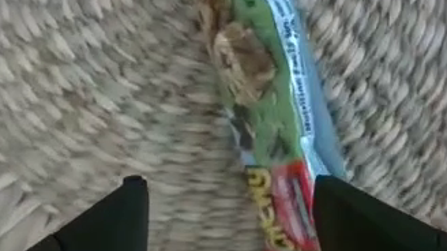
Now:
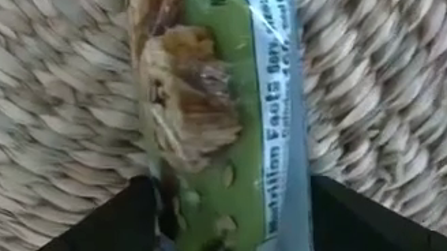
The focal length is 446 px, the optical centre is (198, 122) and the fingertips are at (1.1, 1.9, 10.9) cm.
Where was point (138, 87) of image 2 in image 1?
[214, 69]
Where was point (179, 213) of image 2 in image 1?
[250, 130]
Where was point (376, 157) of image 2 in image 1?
[374, 91]
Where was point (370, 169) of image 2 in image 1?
[371, 100]
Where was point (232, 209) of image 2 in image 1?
[281, 117]
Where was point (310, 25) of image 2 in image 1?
[309, 18]
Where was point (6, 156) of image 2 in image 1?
[140, 135]
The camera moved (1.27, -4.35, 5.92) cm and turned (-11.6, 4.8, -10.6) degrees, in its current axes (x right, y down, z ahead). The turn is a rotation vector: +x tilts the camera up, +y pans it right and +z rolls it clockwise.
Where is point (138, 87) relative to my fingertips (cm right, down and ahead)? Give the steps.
In image 1: (214, 69)
Lens distortion: small
With the camera's turn undone = (214, 69) rotated by (11.6, -4.8, 10.6) degrees = (195, -25)
Shift in y = -25 - 87 = -112 px
Pixels from centre = -25 - 122 = -147 px
Depth = (focal length * move down - pixels from centre * move ahead) / shift = (446 * (-4.35) - (-147) * 5.92) / (-112) = (-1940.1 - (-870.24)) / (-112) = -1069.86 / (-112) = 9.6 cm
Right of the camera = (x - centre x) * depth / focal length = (138 - 198) * 9.6 / 446 = -1.3 cm
Down from the camera = (y - centre y) * depth / focal length = (87 - 122) * 9.6 / 446 = -0.8 cm
Offset = (right, down, depth) - fingertips = (-1.3, -0.8, 9.6) - (1.1, 1.9, 10.9) = (-2.4, -2.7, -1.3) cm
Would closing now pinch that exact spot? no
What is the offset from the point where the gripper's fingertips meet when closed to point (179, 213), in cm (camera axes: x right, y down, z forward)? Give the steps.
In image 1: (250, 130)
Lens distortion: small
With the camera's turn undone = (250, 130) rotated by (11.6, -4.8, 10.6) degrees = (219, 46)
Shift in y = 46 - 213 = -167 px
Pixels from centre = 46 - 122 = -76 px
Depth = (focal length * move down - pixels from centre * move ahead) / shift = (446 * (-4.35) - (-76) * 5.92) / (-167) = (-1940.1 - (-449.92)) / (-167) = -1490.18 / (-167) = 8.9 cm
Right of the camera = (x - centre x) * depth / focal length = (179 - 198) * 8.9 / 446 = -0.4 cm
Down from the camera = (y - centre y) * depth / focal length = (213 - 122) * 8.9 / 446 = 1.8 cm
Offset = (right, down, depth) - fingertips = (-0.4, 1.8, 8.9) - (1.1, 1.9, 10.9) = (-1.5, -0.1, -2.0) cm
Would closing now pinch that exact spot? yes
